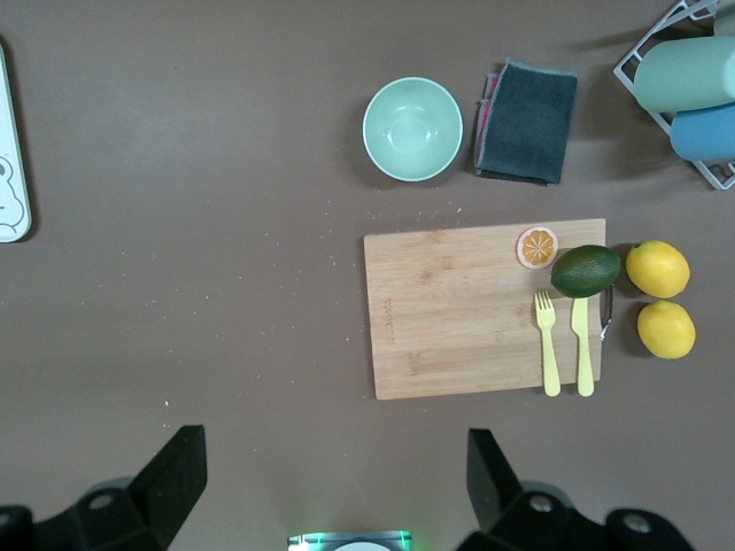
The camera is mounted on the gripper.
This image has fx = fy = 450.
**Question:** Where in the image do you see the wooden cutting board, and how far from the camera (in mm)?
**Answer:** (459, 311), 616 mm

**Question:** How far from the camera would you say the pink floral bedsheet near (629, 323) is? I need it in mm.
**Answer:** I can't see the pink floral bedsheet here.

